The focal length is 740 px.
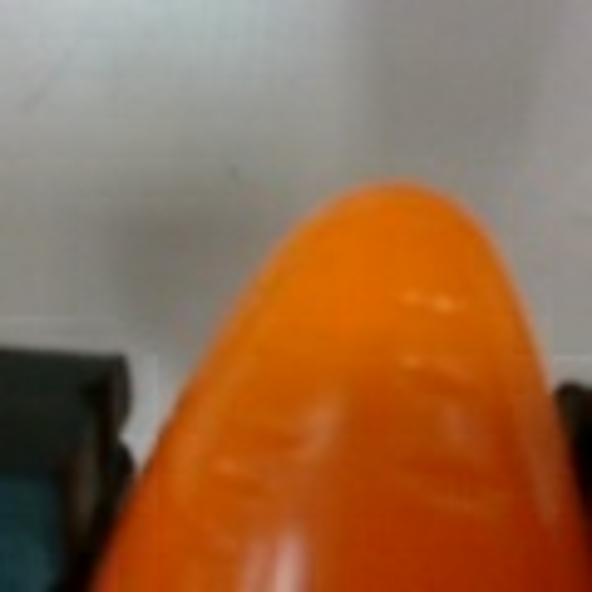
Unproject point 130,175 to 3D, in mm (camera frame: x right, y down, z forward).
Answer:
(-48, -37, 189)

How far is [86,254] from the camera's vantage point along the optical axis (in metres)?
0.193

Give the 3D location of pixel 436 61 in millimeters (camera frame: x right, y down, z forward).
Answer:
(28, -64, 185)

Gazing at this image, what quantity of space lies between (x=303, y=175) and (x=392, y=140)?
0.078ft

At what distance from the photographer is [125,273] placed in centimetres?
19.4

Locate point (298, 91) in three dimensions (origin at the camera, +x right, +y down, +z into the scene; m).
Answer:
(-0.006, -0.058, 0.186)

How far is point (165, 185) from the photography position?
190mm

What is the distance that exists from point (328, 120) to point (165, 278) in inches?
2.28

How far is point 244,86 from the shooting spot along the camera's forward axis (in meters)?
0.186

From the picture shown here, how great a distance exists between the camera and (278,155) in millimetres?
189

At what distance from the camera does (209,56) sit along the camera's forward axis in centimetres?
18.4

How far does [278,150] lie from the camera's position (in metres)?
0.188

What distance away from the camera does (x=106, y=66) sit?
0.184 m

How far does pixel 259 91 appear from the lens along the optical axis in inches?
7.33

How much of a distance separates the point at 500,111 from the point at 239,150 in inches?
2.59

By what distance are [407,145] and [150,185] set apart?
0.066 meters

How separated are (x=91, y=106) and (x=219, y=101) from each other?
0.032m
